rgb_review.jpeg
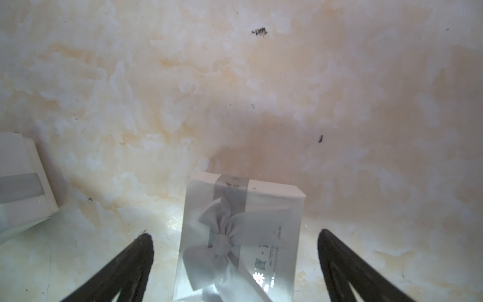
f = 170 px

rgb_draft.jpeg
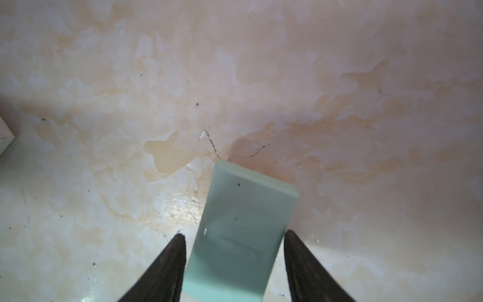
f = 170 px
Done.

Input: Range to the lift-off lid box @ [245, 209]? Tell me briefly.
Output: Depth: 9.7 cm.
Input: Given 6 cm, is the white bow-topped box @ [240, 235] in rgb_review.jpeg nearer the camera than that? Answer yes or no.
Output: no
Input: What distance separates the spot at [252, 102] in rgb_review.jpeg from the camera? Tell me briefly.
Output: Roughly 14.3 cm from the viewpoint.
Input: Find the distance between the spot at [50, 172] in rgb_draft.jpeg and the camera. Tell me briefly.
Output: Roughly 14.9 cm.
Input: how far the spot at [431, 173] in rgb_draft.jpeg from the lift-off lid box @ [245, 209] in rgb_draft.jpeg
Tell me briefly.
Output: Looks like 12.3 cm.
